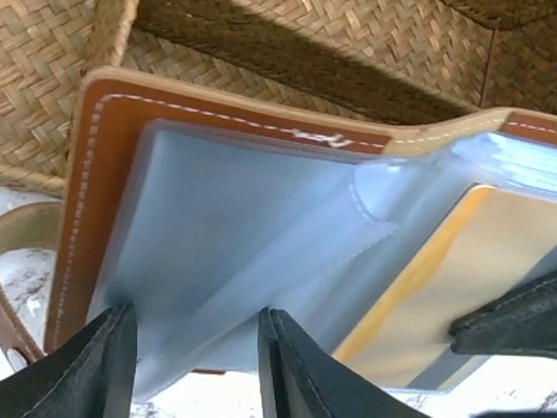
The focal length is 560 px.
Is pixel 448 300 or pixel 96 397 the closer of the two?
pixel 96 397

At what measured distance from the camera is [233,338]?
15.2cm

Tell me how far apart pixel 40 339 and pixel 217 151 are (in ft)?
0.558

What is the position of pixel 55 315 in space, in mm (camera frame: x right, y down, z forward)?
(-58, 28, 137)

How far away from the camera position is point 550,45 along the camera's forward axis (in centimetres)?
34.5

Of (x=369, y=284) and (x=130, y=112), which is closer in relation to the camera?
(x=130, y=112)

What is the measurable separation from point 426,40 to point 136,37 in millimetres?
183

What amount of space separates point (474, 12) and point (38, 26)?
262 mm

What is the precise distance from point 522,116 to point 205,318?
0.300 ft

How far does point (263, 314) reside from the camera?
13.6cm

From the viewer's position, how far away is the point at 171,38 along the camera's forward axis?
10.25 inches

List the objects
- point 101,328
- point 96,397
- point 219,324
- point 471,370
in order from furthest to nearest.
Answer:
point 471,370, point 219,324, point 101,328, point 96,397

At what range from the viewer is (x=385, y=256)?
0.460ft

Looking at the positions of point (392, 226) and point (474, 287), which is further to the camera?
point (474, 287)

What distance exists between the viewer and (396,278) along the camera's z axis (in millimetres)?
147

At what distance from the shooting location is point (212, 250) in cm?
12.8

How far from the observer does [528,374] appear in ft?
1.391

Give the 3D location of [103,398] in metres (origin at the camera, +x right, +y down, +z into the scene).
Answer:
(-0.032, 0.035, 0.098)

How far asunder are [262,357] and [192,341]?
0.087 feet

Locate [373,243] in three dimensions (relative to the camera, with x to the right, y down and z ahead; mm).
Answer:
(23, 9, 136)

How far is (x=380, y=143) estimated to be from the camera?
0.387 ft

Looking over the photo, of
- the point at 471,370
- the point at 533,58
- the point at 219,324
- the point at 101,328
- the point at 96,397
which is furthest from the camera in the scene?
the point at 533,58

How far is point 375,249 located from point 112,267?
0.063 meters
